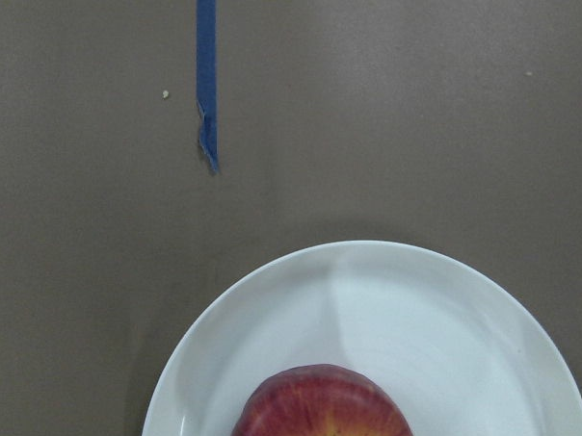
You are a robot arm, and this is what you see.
What distance is the spot at pixel (228, 355) from the camera at?
(A) 10.2 centimetres
(B) 19.3 centimetres
Answer: B
Does the spot at pixel (555, 201) or the spot at pixel (251, 433) sit farther from the camera?
(A) the spot at pixel (555, 201)
(B) the spot at pixel (251, 433)
Answer: A
i need the depth for the spot at pixel (502, 114)
(A) 21.7 centimetres
(B) 5.5 centimetres
(C) 43.1 centimetres
(D) 11.0 centimetres
Answer: A
